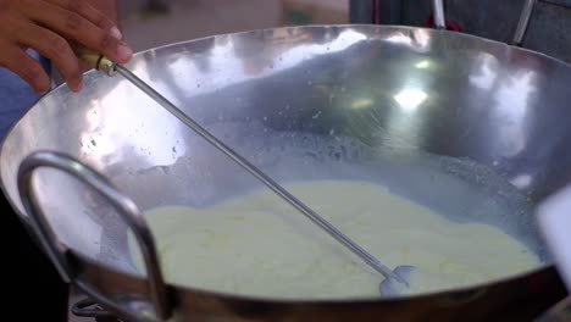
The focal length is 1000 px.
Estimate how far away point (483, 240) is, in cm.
120.3
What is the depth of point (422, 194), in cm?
129.3
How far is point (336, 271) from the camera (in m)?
1.13
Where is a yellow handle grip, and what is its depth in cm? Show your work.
Location: (95, 60)
Edge pixels: (75, 48), (115, 71)
Size in pixels = sqrt((115 - 75)^2 + (71 - 48)^2) = 46 px
Actual size: about 5.0 cm
Distance from the camera = focal length * actual size / size in pixels = 1000 * 5.0 / 46 = 108.7 cm
